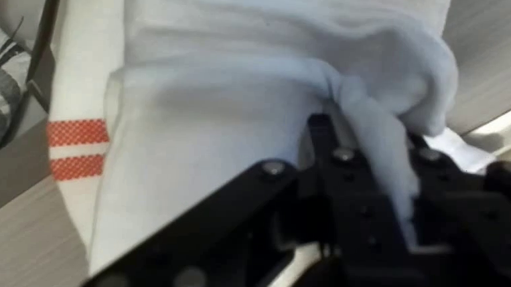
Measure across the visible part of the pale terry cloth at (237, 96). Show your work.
Actual size ≈ 13.4 cm
Edges: (53, 98), (452, 95)
Size in pixels = sqrt((452 - 53)^2 + (98 - 95)^2) = 399 px
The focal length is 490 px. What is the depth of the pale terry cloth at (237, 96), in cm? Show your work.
Distance = focal length * actual size / size in pixels = 490 * 13.4 / 399 = 16.5 cm
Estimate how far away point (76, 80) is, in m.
0.171
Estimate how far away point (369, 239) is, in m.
0.091
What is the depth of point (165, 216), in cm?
16.3
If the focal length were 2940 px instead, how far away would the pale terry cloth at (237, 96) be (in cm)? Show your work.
Distance = focal length * actual size / size in pixels = 2940 * 13.4 / 399 = 98.7 cm
